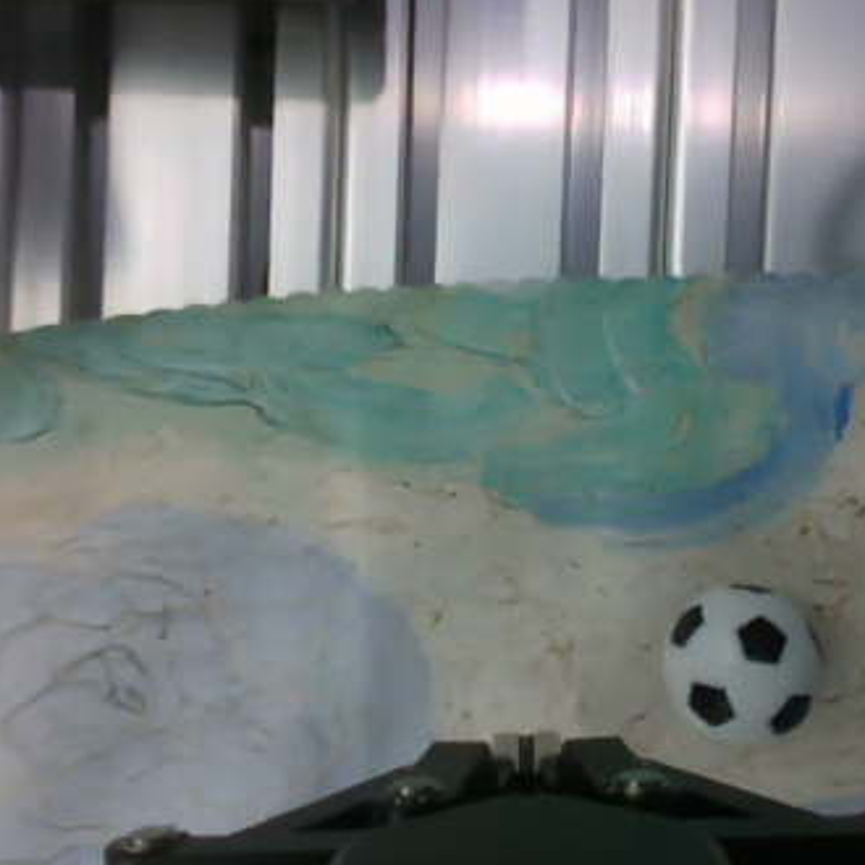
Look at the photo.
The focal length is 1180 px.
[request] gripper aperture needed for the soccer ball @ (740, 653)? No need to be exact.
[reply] 3 centimetres
